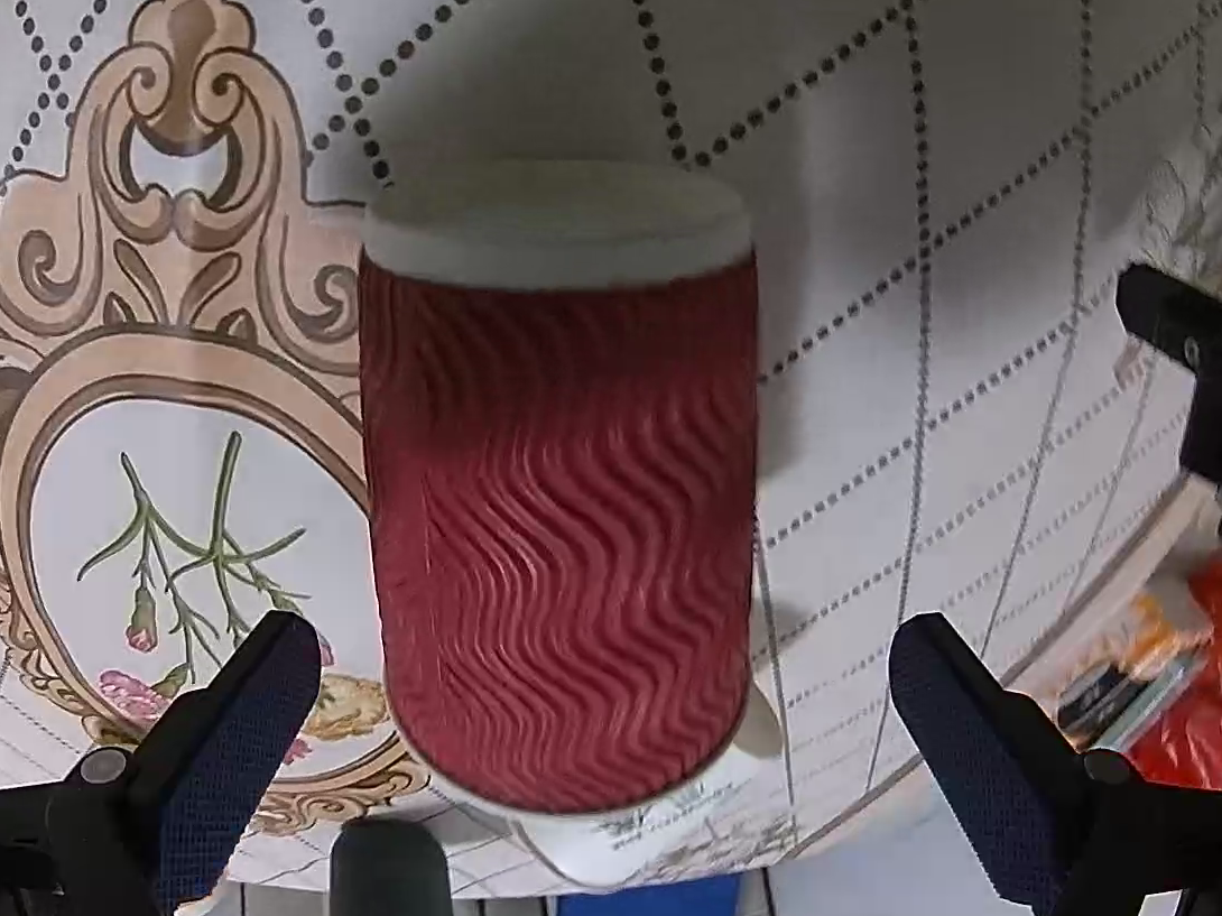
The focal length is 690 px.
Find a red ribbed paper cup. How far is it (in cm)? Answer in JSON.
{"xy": [562, 543], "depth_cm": 9.9}
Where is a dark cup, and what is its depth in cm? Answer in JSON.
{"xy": [395, 913], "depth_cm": 27.6}
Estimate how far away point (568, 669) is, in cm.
10.8
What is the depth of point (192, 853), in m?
0.063
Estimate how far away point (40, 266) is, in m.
0.119
